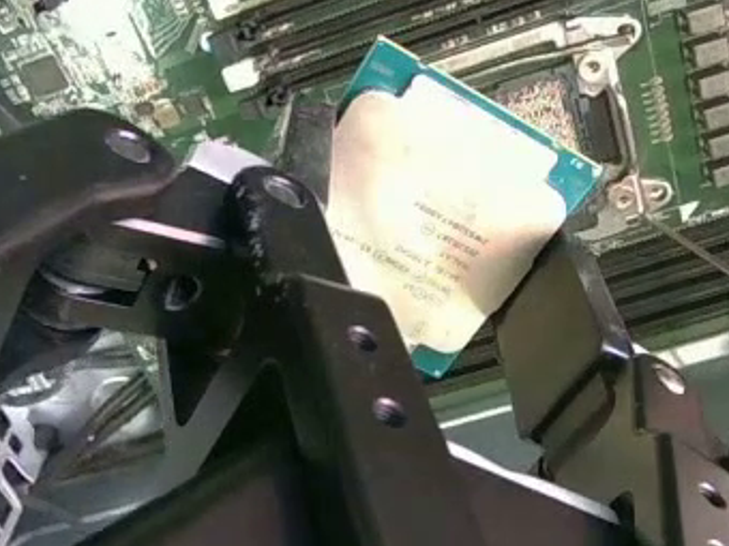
Quick one: depth of the surface at (301, 153)? (Unit: centimetres) Answer: 13.1 centimetres
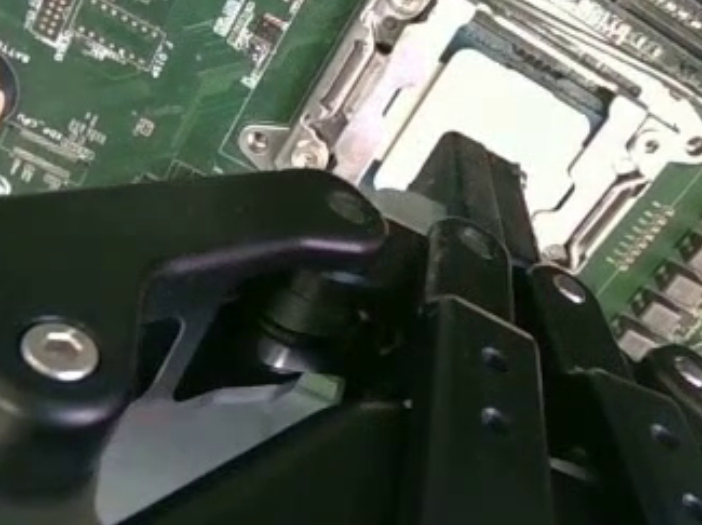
Quick one: depth of the surface at (685, 366)? (Unit: centimetres) Answer: 11.7 centimetres
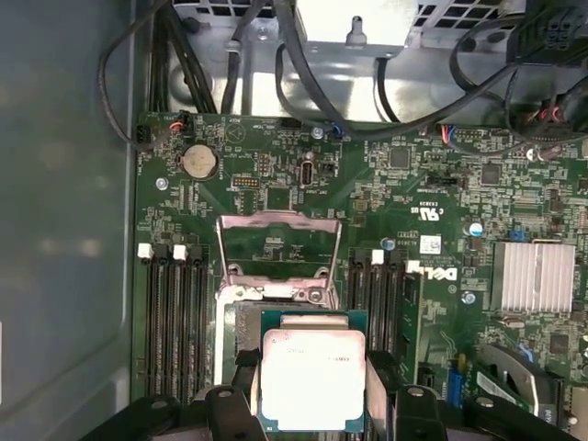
Quick one: depth of the surface at (118, 204)? (Unit: centimetres) Answer: 21.0 centimetres
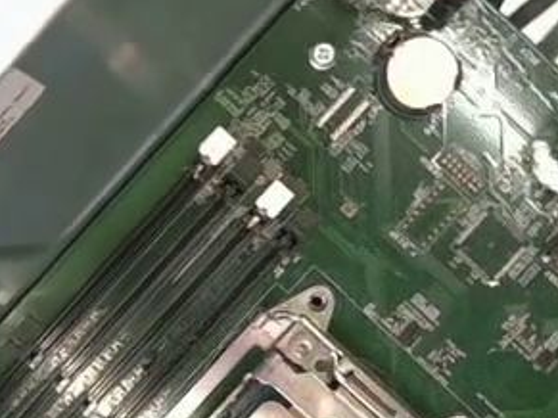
Quick one: depth of the surface at (177, 66)? (Unit: centimetres) Answer: 17.7 centimetres
